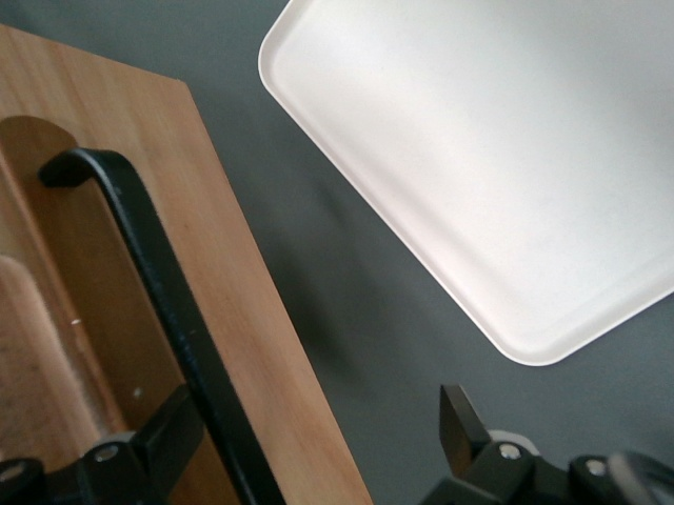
1. What's the 3D distance the spot at x=583, y=357 to the spot at x=206, y=48 (inches)?
18.3in.
2. Does the camera see the spot at x=583, y=357 from a shorter distance than the spot at x=238, y=132? Write 1 for yes and 0 for no.
1
3. checking depth order, the spot at x=409, y=88 or the spot at x=151, y=121 nearer the camera?
The spot at x=151, y=121.
4. Between the spot at x=320, y=158 and the spot at x=409, y=88, how far is it (inches)?
4.1in.
5. Let me know the depth of the spot at x=206, y=48. Use inches.
16.6in.
6. How far is the spot at x=151, y=121 away from the spot at x=251, y=115 (inches)?
8.8in.
7. How far away from the viewer does the spot at x=251, y=115 sit (inches)?
16.4in.
8. Would you say the spot at x=320, y=158 lies more than 6.7in from where the camera is? Write 1 for yes and 0 for no.
1
